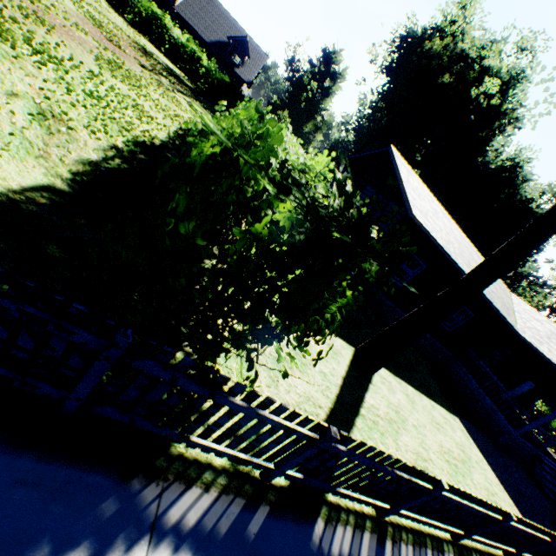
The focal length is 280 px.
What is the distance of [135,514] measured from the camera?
8.05 ft

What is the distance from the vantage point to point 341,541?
3717 millimetres

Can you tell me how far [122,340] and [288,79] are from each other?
7453 centimetres

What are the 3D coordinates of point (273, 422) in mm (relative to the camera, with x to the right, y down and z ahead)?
(-52, 1566, 3010)

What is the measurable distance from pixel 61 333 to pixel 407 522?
641 centimetres

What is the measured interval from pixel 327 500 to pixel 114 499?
10.0 feet

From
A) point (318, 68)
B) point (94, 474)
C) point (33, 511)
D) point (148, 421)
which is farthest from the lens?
point (318, 68)

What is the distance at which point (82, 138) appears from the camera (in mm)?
5555

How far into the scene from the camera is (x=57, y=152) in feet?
17.1

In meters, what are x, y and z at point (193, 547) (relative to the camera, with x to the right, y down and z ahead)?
(-0.79, 2.50, 2.58)

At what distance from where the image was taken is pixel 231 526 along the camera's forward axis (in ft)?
9.60

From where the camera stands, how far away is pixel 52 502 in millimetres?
2168

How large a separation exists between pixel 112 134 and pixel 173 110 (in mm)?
6019

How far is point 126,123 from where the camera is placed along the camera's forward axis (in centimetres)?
685

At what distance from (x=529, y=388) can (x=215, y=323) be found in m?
26.6

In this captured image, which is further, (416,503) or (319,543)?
(416,503)

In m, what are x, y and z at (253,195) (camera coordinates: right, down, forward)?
(-0.17, -0.57, 1.92)

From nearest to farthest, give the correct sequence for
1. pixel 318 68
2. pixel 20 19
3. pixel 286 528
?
pixel 286 528
pixel 20 19
pixel 318 68

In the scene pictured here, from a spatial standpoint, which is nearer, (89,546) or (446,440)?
(89,546)

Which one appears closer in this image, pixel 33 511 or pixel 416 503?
pixel 33 511

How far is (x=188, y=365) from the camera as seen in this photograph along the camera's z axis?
2510 mm

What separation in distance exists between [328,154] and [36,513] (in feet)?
112

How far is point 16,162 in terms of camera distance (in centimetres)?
452
